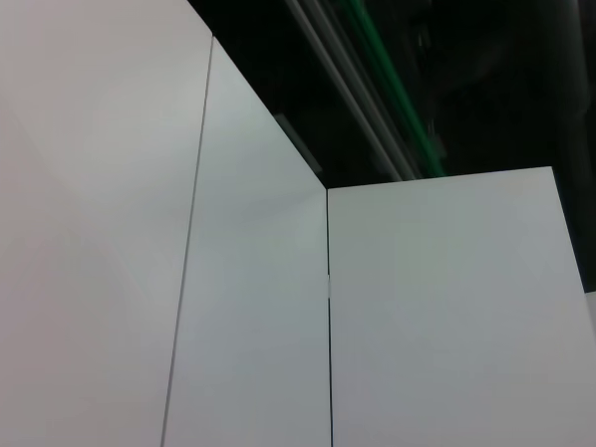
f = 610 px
Question: Estimate depth: the point at column 69, row 180. Roughly is fine. Say it as you would aloud.
Answer: Five hundred fourteen millimetres.

Question: Who is nearer to the camera, the point at column 535, row 98 or the point at column 25, row 179?
Answer: The point at column 25, row 179.

Question: Estimate how far from the lens the point at column 470, row 283 is. Roughly is fine. Say it as you would aloud.
Answer: One thousand thirty-nine millimetres.

